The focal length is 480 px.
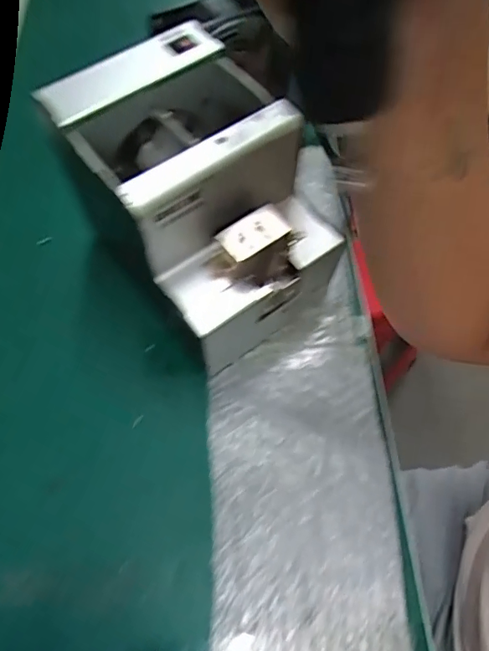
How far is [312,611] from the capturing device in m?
0.304

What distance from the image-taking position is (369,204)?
0.253 metres

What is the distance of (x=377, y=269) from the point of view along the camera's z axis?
0.291 m

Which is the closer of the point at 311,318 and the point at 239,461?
the point at 239,461

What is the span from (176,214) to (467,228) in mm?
160

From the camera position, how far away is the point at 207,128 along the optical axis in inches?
14.67

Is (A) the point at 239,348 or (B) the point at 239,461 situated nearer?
(B) the point at 239,461

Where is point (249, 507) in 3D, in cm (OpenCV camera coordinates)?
(0.4, 12.4, 33.0)

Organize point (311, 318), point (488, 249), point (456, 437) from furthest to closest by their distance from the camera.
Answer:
point (456, 437) > point (311, 318) > point (488, 249)

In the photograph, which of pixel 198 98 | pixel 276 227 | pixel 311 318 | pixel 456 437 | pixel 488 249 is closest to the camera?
pixel 488 249

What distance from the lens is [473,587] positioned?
368 millimetres

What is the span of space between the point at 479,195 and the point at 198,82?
213mm

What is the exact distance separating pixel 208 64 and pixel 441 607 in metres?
0.490

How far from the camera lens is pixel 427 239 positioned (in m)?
0.261

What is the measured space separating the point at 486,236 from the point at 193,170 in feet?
0.540

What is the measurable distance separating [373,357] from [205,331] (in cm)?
15.1

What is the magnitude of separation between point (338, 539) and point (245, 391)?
11.9cm

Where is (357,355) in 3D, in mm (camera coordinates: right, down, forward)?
(90, 24, 384)

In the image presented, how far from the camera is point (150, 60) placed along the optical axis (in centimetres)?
32.3

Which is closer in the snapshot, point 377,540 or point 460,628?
point 377,540

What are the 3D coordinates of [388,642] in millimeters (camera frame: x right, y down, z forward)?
(88, 194, 296)

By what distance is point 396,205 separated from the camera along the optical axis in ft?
0.811

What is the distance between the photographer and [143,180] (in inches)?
11.03
